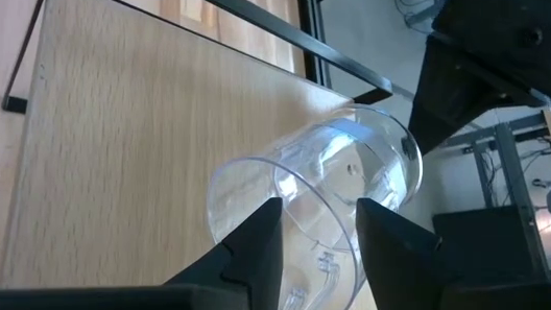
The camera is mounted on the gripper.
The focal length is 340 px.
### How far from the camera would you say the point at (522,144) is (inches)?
Roughly 95.3 in from the viewpoint.

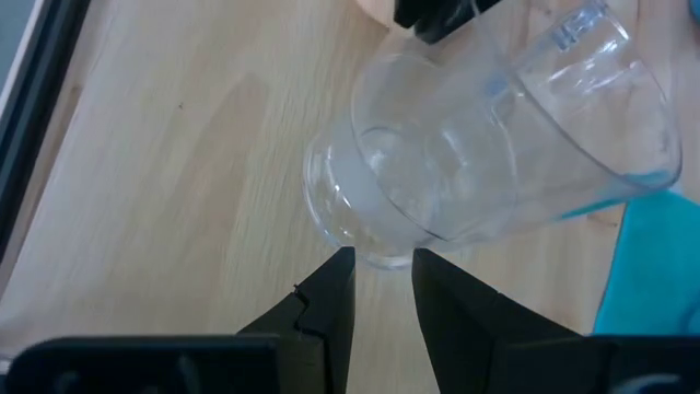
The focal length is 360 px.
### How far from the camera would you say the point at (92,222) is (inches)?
Roughly 5.9 in from the viewpoint.

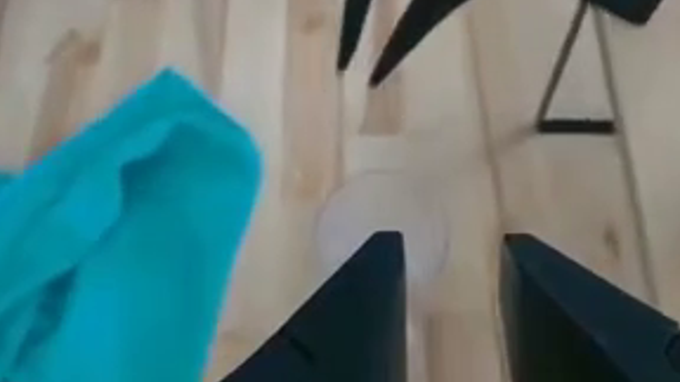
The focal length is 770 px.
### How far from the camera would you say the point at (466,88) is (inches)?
Roughly 21.7 in from the viewpoint.

